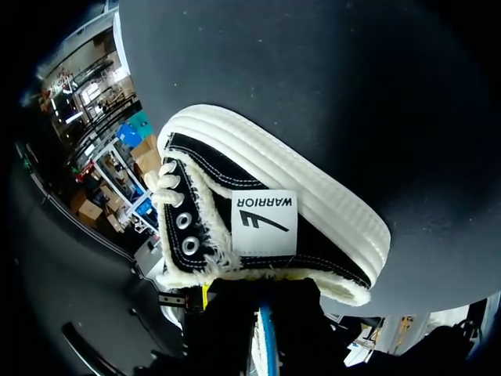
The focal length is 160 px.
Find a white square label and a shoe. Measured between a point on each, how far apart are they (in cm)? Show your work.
White square label: pixel (263, 215), depth ≈ 8.8 cm
Shoe: pixel (216, 154), depth ≈ 10.5 cm
Gap across the image ≈ 5.0 cm
Depth gap = 10.5 − 8.8 = 1.7 cm
Total distance = √(gap across the image² + depth gap²) = √(5.0² + 1.7²) = 5.3 cm
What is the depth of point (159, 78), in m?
0.146
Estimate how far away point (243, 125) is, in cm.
11.0
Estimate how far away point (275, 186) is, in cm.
9.4
